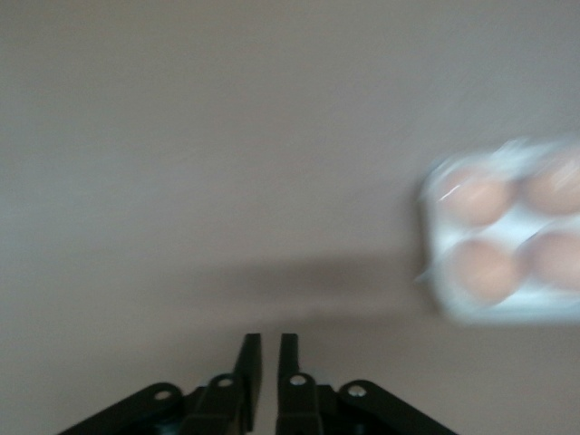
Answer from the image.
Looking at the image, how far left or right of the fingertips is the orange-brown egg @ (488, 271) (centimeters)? right 12.3 cm
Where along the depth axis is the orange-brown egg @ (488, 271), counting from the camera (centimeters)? 20.2 cm
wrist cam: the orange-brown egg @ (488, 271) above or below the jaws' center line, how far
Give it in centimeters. up 3.0 cm
